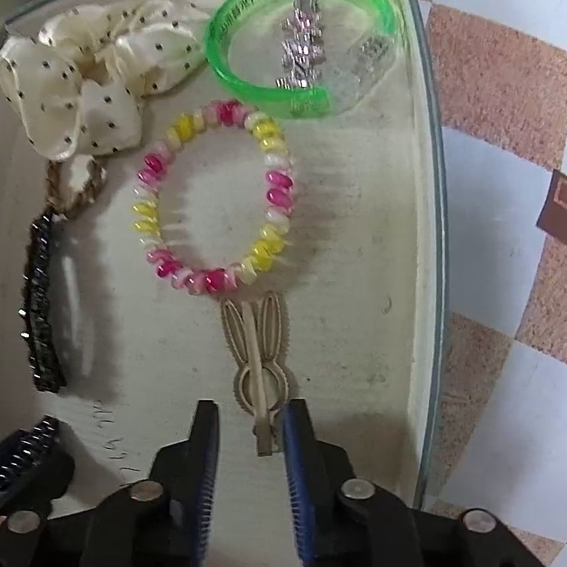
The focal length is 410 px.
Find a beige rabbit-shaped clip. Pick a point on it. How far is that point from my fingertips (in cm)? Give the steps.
Where the fingertips would meet: at (251, 423), depth ≈ 12.9 cm
Beige rabbit-shaped clip: at (257, 342), depth ≈ 14.0 cm
Ahead = object depth − fingertip depth = 14.0 − 12.9 = 1.1 cm
Right of the fingertips ≈ 0.2 cm
Down from the fingertips ≈ -2.6 cm
Total distance = √(ahead² + right² + down²) = √(1.1² + 0.2² + (-2.6)²) = 2.8 cm
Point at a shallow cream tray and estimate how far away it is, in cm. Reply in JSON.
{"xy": [359, 280], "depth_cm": 13.2}
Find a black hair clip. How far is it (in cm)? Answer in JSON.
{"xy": [48, 378], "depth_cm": 15.8}
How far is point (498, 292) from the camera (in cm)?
12.0
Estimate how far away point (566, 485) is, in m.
0.11
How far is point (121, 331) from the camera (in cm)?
15.8
